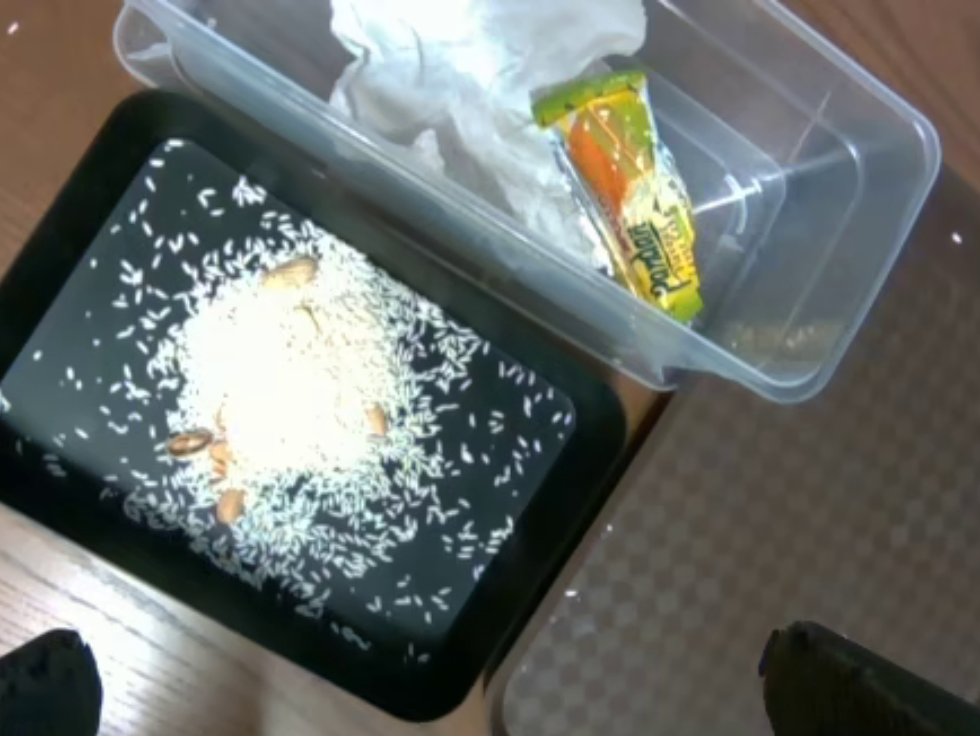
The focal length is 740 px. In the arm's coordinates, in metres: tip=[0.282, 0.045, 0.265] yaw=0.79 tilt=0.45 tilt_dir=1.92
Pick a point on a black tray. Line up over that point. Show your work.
Black tray: at (1, 454)
Spot straight below the gripper: (311, 445)
Offset right in the image ≈ -0.142 m
Offset up in the image ≈ -0.003 m
Image right, in the arm's axes = (cos(yaw), sin(yaw)) = (cos(0.79), sin(0.79)) = (0.704, 0.710)
Image up, in the arm's axes = (-sin(yaw), cos(yaw)) = (-0.710, 0.704)
Move = offset right · image right + offset up · image up = -0.142 · (0.704, 0.710) + (-0.003) · (-0.710, 0.704) = (-0.098, -0.103) m
New position = tip + move = (0.282, 0.045) + (-0.098, -0.103) = (0.184, -0.058) m
Length of the move = √((-0.098)² + (-0.103)²) = 0.142 m
Already lined up (within 0.02 m)? 0.142 ≥ 0.02, so no
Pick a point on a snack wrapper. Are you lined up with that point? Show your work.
Snack wrapper: at (617, 161)
Spot straight below the gripper: (311, 445)
Offset right in the image ≈ 0.139 m
Offset up in the image ≈ 0.136 m
Image right, in the arm's axes = (cos(yaw), sin(yaw)) = (cos(0.79), sin(0.79)) = (0.704, 0.710)
Image up, in the arm's axes = (-sin(yaw), cos(yaw)) = (-0.710, 0.704)
Move = offset right · image right + offset up · image up = 0.139 · (0.704, 0.710) + 0.136 · (-0.710, 0.704) = (0.001, 0.194) m
New position = tip + move = (0.282, 0.045) + (0.001, 0.194) = (0.283, 0.239) m
Length of the move = √(0.001² + 0.194²) = 0.194 m
Lined up (within 0.02 m)? 0.194 ≥ 0.02, so no
